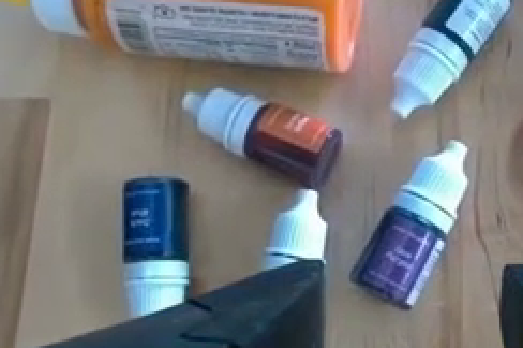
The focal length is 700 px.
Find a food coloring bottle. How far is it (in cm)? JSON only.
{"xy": [408, 243], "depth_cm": 18.5}
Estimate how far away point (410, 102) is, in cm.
20.2
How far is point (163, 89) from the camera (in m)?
0.224
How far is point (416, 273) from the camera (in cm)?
18.5
